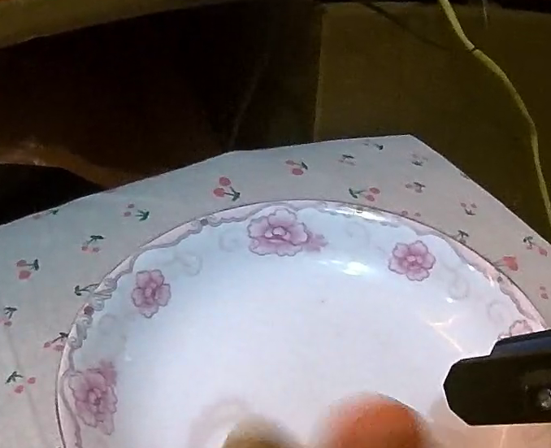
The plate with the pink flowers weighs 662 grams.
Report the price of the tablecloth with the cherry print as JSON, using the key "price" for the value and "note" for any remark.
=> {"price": null, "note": "The price of the tablecloth can't be told from the photo."}
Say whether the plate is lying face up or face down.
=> The plate is lying face up.
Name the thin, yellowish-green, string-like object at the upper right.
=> A cable or cord
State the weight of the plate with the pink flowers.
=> The plate with the pink flowers weighs 662 grams.
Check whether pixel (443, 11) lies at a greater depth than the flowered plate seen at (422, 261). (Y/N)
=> Y
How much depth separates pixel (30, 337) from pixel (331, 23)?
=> 10.0 centimetres, approximately.
